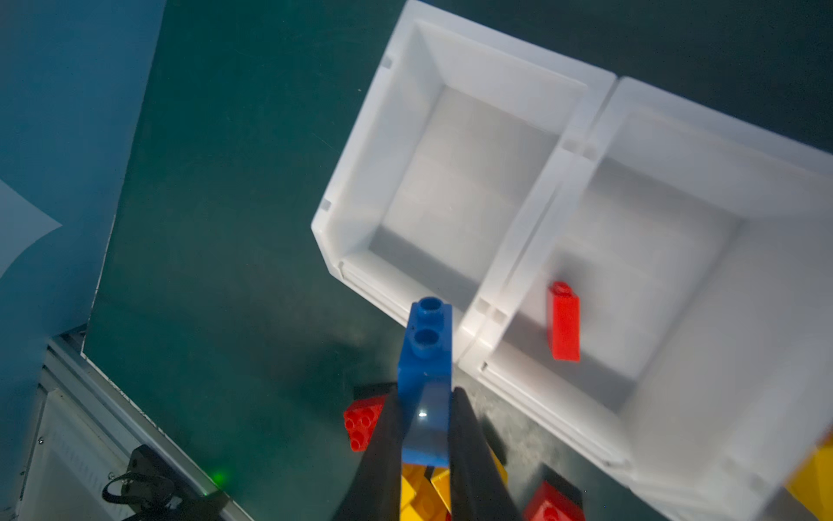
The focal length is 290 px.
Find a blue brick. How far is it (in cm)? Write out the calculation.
Location: (423, 375)
Opposite edges: (397, 380), (450, 382)
Size in the image = sqrt((450 - 397)^2 + (382 - 380)^2) = 53 px
True size ≈ 1.5 cm
Depth = focal length * true size / size in the image = 290 * 1.5 / 53 = 8.2 cm
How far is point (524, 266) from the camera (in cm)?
15.4
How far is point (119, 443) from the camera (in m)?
0.369
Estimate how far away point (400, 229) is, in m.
0.253
